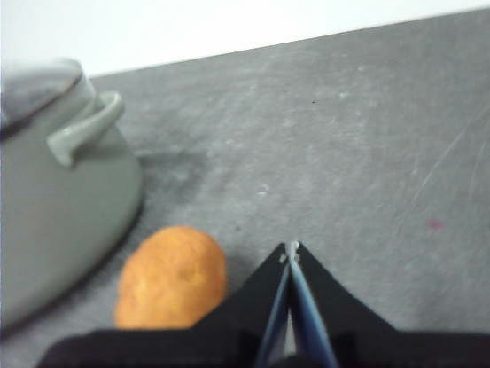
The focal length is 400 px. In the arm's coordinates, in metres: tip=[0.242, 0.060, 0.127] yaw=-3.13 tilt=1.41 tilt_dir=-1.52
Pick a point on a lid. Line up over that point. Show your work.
Lid: at (32, 85)
Where the gripper would land: below the picture
Error right in the picture ≈ -0.252 m
Error up in the picture ≈ 0.276 m
Picture right, in the arm's axes = (cos(yaw), sin(yaw)) = (cos(-3.13), sin(-3.13)) = (-1.000, -0.012)
Picture up, in the arm's axes = (-sin(yaw), cos(yaw)) = (0.012, -1.000)
Move = error right * picture right + error up * picture up = -0.252 * (-1.000, -0.012) + 0.276 * (0.012, -1.000) = (0.255, -0.273) m
Target = tip + move = (0.242, 0.060) + (0.255, -0.273) = (0.497, -0.213) m
Length of the move = sqrt(0.255^2 + (-0.273)^2) = 0.374 m
Lined up already (within 0.02 m)? 0.374 >= 0.02, so no
